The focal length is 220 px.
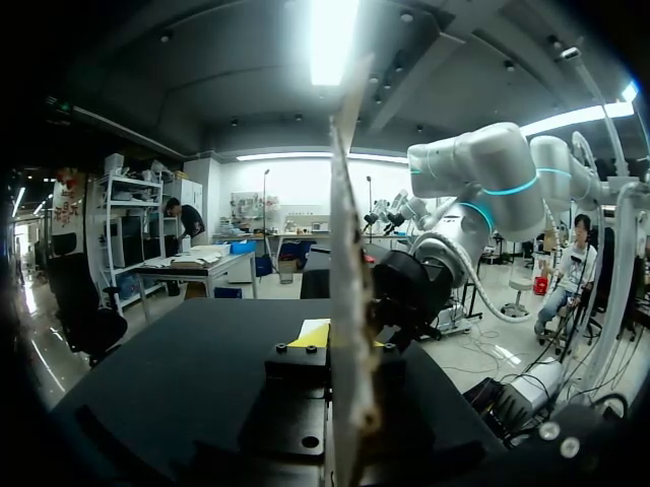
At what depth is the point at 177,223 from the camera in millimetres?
2824

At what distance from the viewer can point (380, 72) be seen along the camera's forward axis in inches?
90.01

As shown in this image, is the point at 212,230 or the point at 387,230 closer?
the point at 387,230

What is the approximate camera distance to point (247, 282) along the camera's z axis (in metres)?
3.394

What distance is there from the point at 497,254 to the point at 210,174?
7000mm

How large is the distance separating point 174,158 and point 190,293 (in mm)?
3394

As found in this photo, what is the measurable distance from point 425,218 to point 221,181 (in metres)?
4.549

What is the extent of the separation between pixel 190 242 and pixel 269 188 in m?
2.092

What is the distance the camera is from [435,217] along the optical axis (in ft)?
4.285

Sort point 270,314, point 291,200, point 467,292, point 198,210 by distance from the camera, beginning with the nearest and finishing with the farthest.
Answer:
point 270,314 → point 467,292 → point 198,210 → point 291,200

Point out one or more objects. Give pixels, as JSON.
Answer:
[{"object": "box", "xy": [350, 336]}]

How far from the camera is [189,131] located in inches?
116.52

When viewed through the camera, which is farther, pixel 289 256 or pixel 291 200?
pixel 291 200

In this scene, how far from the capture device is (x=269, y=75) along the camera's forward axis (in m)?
2.265

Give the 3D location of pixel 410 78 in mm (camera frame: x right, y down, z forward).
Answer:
(978, -2222, 1943)

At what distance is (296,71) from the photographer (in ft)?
7.374

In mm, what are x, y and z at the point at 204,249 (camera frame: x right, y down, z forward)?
(-1103, -18, 1576)

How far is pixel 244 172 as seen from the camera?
170.27 inches
